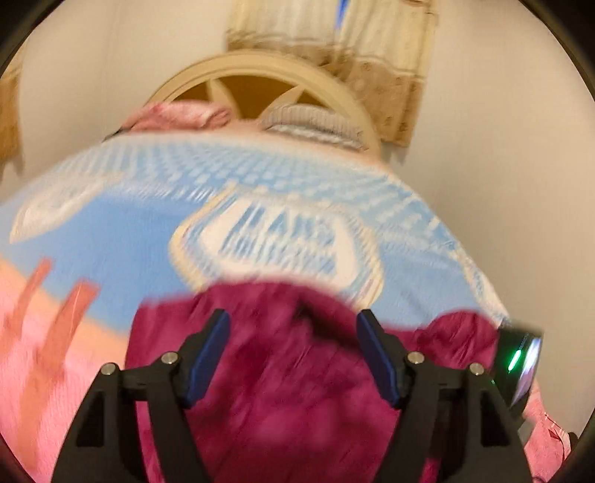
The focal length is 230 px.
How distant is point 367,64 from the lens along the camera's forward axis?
42.11 inches

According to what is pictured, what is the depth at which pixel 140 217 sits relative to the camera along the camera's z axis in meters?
0.339

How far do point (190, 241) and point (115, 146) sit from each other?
0.785m

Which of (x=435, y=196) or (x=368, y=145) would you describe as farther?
(x=435, y=196)

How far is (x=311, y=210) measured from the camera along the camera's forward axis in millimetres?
469

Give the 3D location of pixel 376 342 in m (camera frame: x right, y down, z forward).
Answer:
(0.035, 0.036, 0.084)

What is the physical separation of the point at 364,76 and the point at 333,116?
44.8 centimetres

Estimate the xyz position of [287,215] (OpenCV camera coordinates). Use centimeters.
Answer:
(-0.6, -7.4, 43.5)

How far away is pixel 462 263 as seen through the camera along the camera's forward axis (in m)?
0.440

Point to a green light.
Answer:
(514,360)

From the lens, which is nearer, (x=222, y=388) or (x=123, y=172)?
(x=222, y=388)

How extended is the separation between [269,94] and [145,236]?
137.5 cm

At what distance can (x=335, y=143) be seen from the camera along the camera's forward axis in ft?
3.645

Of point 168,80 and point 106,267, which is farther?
point 168,80

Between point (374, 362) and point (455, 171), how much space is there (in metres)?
1.865

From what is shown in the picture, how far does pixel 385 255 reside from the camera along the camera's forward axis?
0.396 m

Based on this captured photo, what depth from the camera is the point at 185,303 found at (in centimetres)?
18.7

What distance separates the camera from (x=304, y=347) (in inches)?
7.65
